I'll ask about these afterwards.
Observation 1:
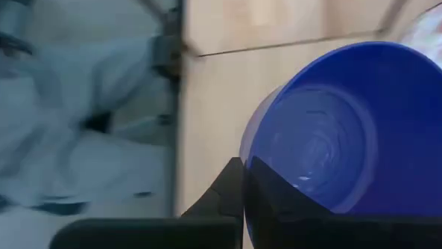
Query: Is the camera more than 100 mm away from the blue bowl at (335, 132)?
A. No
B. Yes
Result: B
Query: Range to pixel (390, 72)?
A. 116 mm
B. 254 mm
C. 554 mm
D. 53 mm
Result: A
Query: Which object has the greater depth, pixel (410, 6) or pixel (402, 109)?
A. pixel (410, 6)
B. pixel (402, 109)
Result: A
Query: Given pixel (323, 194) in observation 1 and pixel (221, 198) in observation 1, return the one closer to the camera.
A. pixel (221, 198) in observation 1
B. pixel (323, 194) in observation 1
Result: A
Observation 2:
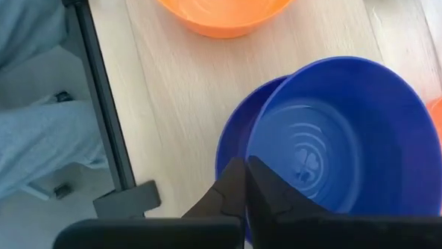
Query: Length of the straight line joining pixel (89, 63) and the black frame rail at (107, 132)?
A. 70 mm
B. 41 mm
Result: A
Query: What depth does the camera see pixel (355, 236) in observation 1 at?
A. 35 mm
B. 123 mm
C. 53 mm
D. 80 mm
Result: A
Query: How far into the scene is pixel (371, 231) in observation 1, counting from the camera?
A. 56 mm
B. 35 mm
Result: B
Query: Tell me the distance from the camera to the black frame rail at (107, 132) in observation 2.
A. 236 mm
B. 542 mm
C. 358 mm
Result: A
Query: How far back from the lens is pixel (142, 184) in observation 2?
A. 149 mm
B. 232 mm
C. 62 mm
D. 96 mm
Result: B
